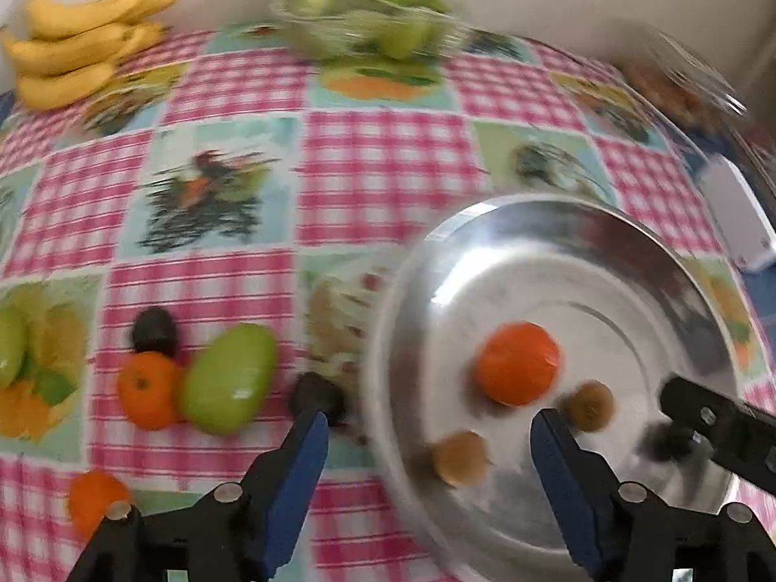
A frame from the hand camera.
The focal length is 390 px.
[request] After spinning the image a full circle, would the green fruit located at (223, 390) lie right or left of centre?
[reply] left
[request] With columns numbered from the left edge, is the column shift that would bring the orange located at (519, 359) to the centre positive or negative?
[reply] negative
[request] A person stands opposite the camera, facing it. Is 'reach right from the green fruit located at (223, 390)' the right advice for getting the orange located at (519, 359)?
[reply] no
